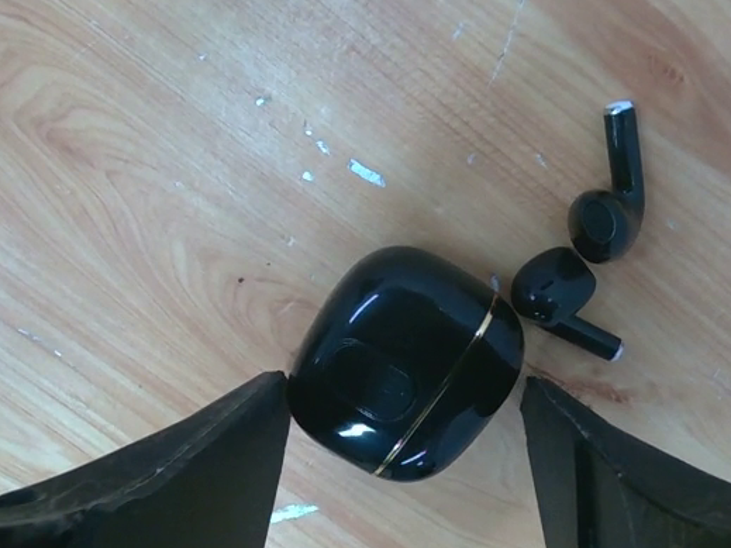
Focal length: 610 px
Is the fingertip distance to the glossy black oval charging case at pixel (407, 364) shorter than 0.4 inches? (yes/no)
Answer: No.
